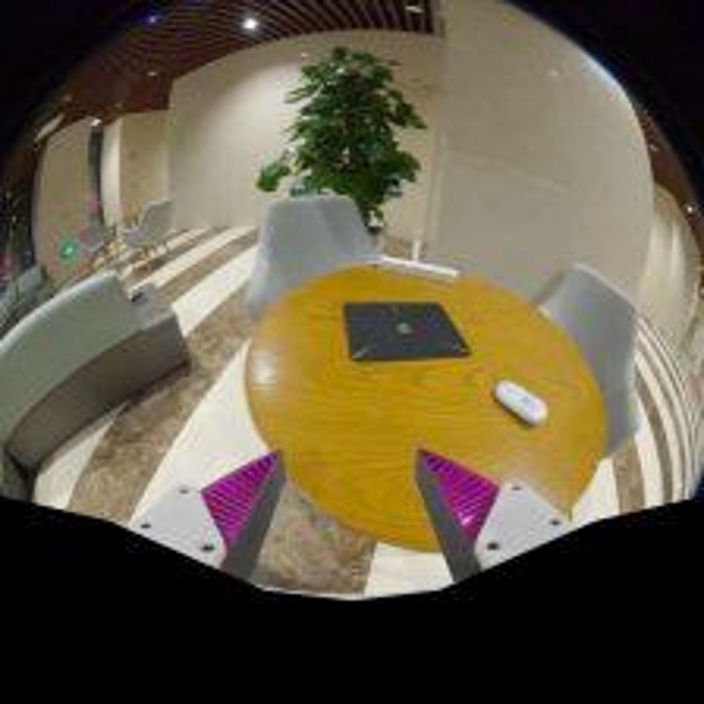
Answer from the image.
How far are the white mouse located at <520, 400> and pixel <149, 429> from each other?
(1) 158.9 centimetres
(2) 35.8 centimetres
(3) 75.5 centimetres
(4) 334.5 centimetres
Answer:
1
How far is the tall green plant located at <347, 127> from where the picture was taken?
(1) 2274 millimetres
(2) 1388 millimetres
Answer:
2
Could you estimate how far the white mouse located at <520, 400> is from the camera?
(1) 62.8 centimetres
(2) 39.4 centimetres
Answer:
2
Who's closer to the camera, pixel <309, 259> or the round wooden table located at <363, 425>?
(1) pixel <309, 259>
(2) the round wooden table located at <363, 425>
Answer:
2
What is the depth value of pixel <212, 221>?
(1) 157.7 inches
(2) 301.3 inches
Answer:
1
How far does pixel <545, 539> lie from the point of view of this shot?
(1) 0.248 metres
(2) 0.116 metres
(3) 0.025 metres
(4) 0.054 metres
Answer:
4
